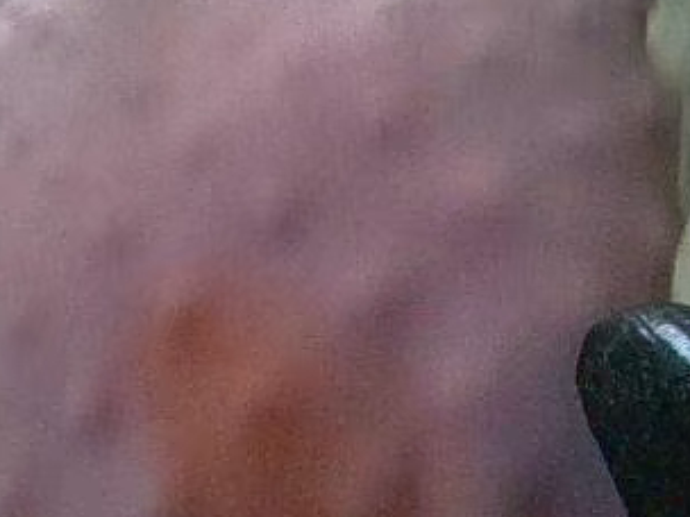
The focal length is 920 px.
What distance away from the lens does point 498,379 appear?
0.12 metres

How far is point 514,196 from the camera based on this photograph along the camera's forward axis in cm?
13.3

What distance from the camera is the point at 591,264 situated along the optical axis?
0.13 meters

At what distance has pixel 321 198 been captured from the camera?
13.9cm

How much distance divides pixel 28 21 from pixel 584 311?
0.17 m

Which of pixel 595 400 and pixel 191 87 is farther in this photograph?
pixel 191 87

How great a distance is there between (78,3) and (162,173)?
0.312 ft

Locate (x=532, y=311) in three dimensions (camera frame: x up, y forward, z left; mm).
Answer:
(-7, 121, -23)

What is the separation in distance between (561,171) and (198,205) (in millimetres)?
54

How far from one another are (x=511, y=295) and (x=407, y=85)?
0.04 metres

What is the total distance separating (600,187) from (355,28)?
5.3cm

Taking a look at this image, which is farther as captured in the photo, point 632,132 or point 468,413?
point 632,132

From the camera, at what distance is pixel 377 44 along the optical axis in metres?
0.16

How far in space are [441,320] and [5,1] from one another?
0.608 feet

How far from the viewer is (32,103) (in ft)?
0.64

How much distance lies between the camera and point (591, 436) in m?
0.11

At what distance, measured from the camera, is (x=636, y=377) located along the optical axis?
96 mm

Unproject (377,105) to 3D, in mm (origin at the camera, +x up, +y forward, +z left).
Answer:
(24, 149, -5)

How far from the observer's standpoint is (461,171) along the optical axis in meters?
0.14

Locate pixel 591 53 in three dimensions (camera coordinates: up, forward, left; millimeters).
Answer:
(33, 157, -39)
